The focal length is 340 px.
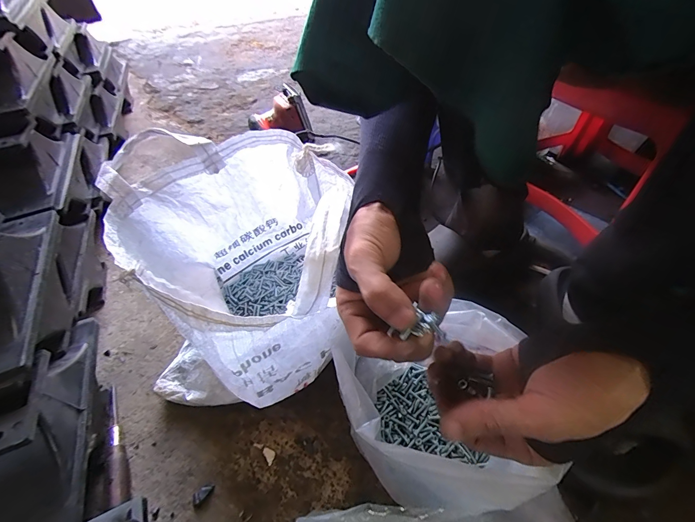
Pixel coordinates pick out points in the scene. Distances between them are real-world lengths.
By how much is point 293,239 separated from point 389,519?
421 mm

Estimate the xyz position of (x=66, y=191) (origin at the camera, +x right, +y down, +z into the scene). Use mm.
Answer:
(-416, -102, 497)

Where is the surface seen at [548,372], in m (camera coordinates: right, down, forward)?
(0.121, 0.067, 0.203)

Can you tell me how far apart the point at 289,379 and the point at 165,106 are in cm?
110.3

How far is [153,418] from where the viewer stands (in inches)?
16.34

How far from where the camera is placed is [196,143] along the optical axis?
1.261ft

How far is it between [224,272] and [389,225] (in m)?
0.372

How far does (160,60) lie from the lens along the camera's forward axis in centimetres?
149.0

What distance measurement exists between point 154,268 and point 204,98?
3.121 feet

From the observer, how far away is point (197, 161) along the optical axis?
1.291 ft

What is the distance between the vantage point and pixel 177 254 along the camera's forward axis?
1.499 feet

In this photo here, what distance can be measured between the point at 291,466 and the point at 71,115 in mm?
769

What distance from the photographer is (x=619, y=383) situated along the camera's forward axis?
18.6cm

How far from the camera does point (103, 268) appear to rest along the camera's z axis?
56.5 centimetres

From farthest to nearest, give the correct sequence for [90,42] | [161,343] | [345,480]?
[90,42] > [161,343] > [345,480]

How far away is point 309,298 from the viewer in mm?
235

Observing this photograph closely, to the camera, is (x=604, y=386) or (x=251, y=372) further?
(x=251, y=372)

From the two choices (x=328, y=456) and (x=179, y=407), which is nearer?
(x=328, y=456)

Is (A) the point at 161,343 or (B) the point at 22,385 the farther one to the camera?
(A) the point at 161,343

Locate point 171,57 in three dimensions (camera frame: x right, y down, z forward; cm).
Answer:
(-79.2, -90.9, 150.8)

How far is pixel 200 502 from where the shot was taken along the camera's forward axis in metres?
0.353

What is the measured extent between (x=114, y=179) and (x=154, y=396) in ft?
0.889

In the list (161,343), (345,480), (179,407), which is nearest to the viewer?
(345,480)
